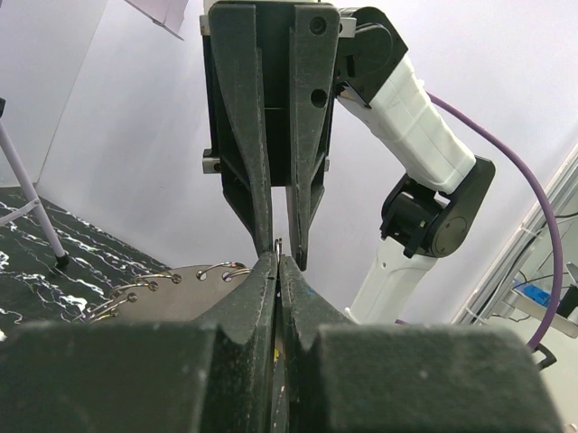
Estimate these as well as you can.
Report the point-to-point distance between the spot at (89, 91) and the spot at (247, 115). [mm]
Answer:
approx. 812 millimetres
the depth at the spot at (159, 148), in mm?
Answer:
approx. 807 millimetres
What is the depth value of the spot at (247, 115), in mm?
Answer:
approx. 166 millimetres
